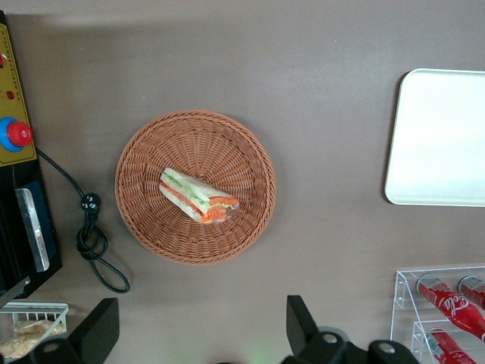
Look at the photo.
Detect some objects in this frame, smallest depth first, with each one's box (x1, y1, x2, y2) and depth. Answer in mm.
wrapped sandwich: [159, 168, 239, 224], 468 mm
black toaster oven: [0, 11, 61, 307], 521 mm
red soda bottle: [417, 275, 485, 343], 559 mm
brown wicker basket: [115, 110, 276, 265], 561 mm
white rectangular tray: [385, 69, 485, 206], 591 mm
packaged bread: [0, 319, 66, 359], 621 mm
white wire basket: [0, 302, 69, 347], 643 mm
clear plastic bin: [390, 266, 485, 364], 681 mm

